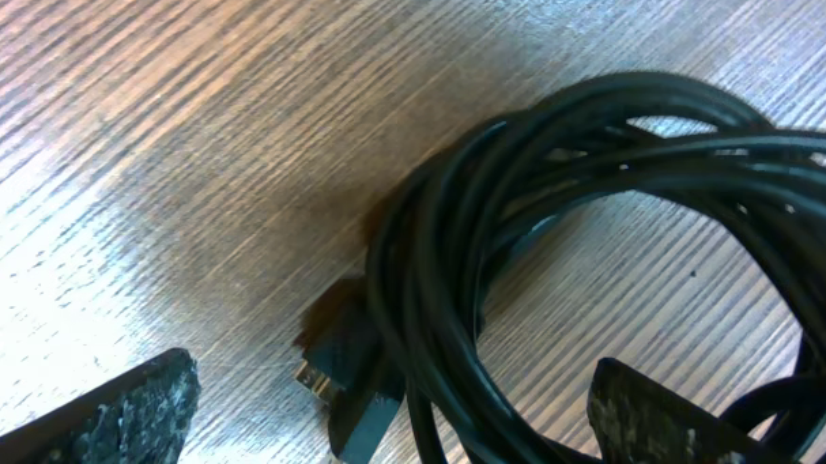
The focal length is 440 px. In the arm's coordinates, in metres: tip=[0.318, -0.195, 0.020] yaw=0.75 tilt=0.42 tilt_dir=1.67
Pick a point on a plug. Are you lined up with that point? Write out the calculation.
Plug: at (347, 373)
Spot straight below the gripper: (374, 342)
Offset right in the image ≈ -0.006 m
Offset up in the image ≈ -0.012 m
Image right, in the arm's axes = (cos(yaw), sin(yaw)) = (cos(0.75), sin(0.75)) = (0.732, 0.682)
Image up, in the arm's axes = (-sin(yaw), cos(yaw)) = (-0.682, 0.732)
Move = offset right × image right + offset up × image up = -0.006 × (0.732, 0.682) + (-0.012) × (-0.682, 0.732) = (0.004, -0.013) m
New position = tip + move = (0.318, -0.195) + (0.004, -0.013) = (0.322, -0.208) m
Length of the move = √(0.004² + (-0.013)²) = 0.014 m
Lined up (within 0.02 m)? 0.014 < 0.02, so yes
